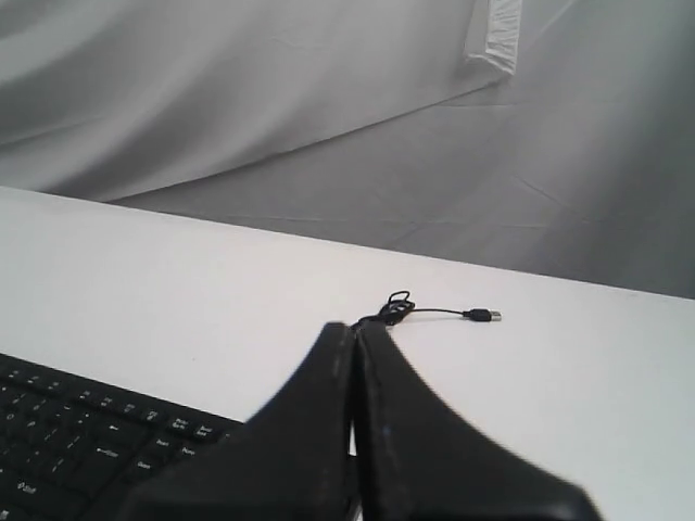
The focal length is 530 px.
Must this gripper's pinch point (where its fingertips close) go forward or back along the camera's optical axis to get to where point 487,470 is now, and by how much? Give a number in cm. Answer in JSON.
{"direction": "back", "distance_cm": 6.0}

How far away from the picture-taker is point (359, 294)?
1.962 ft

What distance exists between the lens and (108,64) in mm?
1113

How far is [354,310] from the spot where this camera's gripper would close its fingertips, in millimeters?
448

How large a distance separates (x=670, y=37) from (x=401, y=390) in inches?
40.05

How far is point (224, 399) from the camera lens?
430 millimetres

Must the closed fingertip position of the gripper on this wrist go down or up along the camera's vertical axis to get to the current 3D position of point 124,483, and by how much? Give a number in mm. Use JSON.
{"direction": "down", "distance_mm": 113}

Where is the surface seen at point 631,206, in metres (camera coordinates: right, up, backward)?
(0.529, 0.058, -1.003)

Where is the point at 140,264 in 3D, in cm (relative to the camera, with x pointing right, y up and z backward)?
(-24.3, -3.1, -63.4)

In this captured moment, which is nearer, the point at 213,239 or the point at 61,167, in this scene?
the point at 213,239

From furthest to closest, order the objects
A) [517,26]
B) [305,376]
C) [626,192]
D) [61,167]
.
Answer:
1. [61,167]
2. [626,192]
3. [517,26]
4. [305,376]

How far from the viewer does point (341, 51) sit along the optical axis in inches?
40.13

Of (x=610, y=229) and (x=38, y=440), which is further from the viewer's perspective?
(x=610, y=229)

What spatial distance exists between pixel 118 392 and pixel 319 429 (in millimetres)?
369

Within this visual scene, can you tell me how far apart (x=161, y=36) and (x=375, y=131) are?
465 mm

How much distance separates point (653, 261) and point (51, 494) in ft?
3.44

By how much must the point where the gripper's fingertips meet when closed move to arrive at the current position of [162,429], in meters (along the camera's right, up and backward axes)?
(-0.125, -0.095, -0.242)

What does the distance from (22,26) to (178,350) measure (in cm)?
97.6

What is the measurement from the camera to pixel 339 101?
3.478 feet

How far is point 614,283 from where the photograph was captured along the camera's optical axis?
107.3 centimetres

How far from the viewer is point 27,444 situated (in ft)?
1.13

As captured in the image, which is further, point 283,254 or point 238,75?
point 238,75

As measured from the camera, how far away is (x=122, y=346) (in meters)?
0.49

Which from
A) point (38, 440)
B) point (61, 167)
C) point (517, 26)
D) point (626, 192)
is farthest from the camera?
point (61, 167)

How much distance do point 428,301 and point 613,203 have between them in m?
0.60

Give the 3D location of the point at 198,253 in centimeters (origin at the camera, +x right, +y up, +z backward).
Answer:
(-18.6, -1.9, -67.1)

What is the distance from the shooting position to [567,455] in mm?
402
